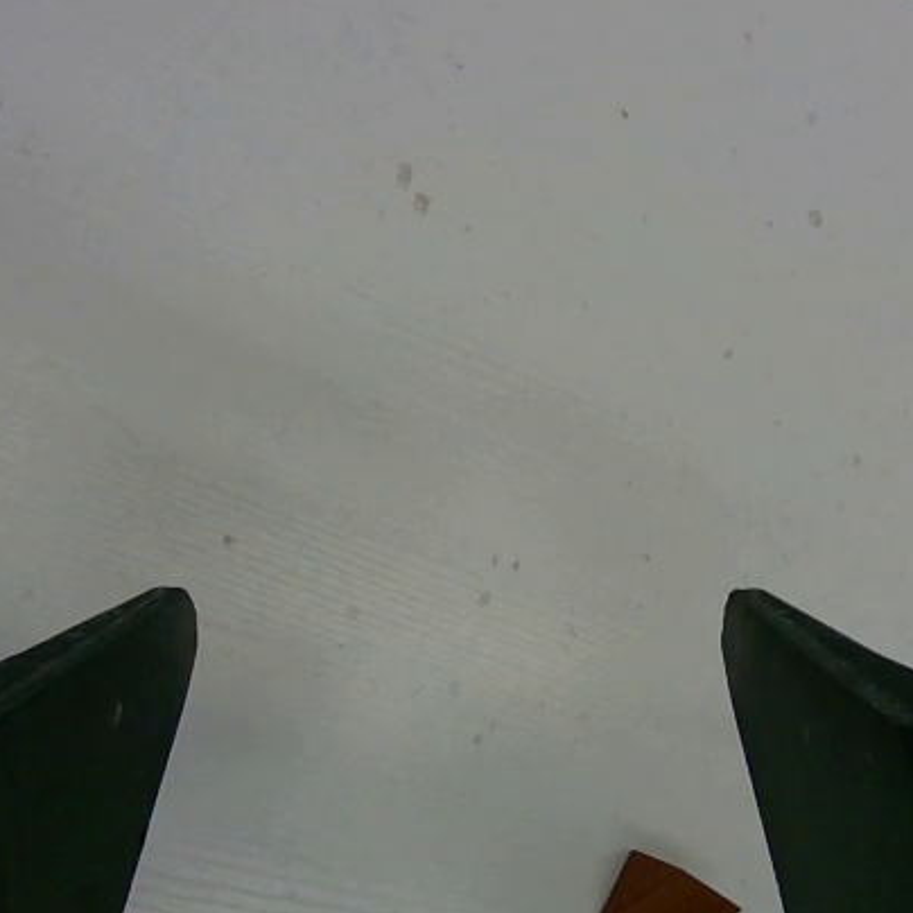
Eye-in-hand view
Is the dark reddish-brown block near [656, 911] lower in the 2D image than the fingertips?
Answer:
Yes.
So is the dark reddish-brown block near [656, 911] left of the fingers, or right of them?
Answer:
Right, no doubt.
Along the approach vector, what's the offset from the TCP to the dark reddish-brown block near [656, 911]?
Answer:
The dark reddish-brown block near [656, 911] is 1.4 centimetres ahead.
